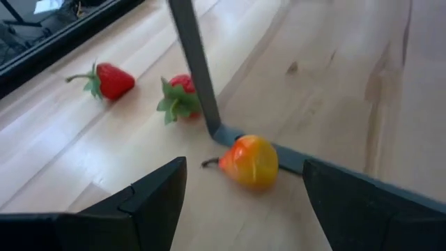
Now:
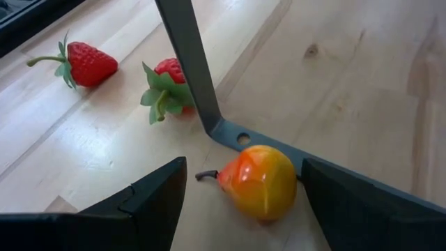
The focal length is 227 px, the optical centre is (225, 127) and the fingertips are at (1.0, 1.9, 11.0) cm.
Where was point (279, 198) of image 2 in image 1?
[264, 171]
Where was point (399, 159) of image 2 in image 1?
[356, 149]
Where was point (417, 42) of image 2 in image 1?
[374, 61]
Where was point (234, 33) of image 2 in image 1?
[231, 54]
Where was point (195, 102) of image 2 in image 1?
[201, 106]
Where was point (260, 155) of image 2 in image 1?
[249, 141]
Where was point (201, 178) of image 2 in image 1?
[206, 165]
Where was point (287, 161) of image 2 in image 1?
[269, 146]
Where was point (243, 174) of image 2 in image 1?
[237, 155]
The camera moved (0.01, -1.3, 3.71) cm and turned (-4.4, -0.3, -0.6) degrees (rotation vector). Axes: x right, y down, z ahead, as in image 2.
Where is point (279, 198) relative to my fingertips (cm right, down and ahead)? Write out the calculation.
Match in image 1: (264, 171)
Lens distortion: small
Without the rotation = (264, 171) rotated by (4.4, 0.3, 0.6) degrees = (264, 154)
Parallax in y = 154 − 198 = -44 px
Pixels from centre = 154 − 127 = 27 px
Depth = (focal length × move down − pixels from centre × move ahead) ÷ parallax = (227 × (-1.3) − 27 × 3.71) ÷ (-44) = (-295.1 − 100.17) ÷ (-44) = -395.27 ÷ (-44) = 9.0 cm
Right of the camera = (x − centre x) × depth ÷ focal length = (279 − 225) × 9.0 ÷ 227 = 2.1 cm
Down from the camera = (y − centre y) × depth ÷ focal length = (198 − 127) × 9.0 ÷ 227 = 2.8 cm
Offset = (right, down, depth) − fingertips = (2.1, 2.8, 9.0) − (1.0, 1.9, 11.0) = (1.1, 0.9, -2.0) cm
Between the fingers? yes
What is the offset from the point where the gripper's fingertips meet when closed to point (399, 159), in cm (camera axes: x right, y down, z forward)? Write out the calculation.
Match in image 1: (356, 149)
Lens distortion: small
Without the rotation = (356, 149) rotated by (4.4, 0.3, 0.6) degrees = (357, 133)
Parallax in x = 357 − 399 = -42 px
Pixels from centre = 357 − 225 = 132 px
Depth = (focal length × move right − pixels from centre × move ahead) ÷ parallax = (227 × 0.01 − 132 × 3.71) ÷ (-42) = (2.27 − 489.72) ÷ (-42) = -487.45 ÷ (-42) = 11.6 cm
Right of the camera ≈ 9.1 cm
Down from the camera ≈ 1.6 cm
Offset = (right, down, depth) − fingertips = (9.1, 1.6, 11.6) − (1.0, 1.9, 11.0) = (8.1, -0.3, 0.6) cm
Between the fingers? no
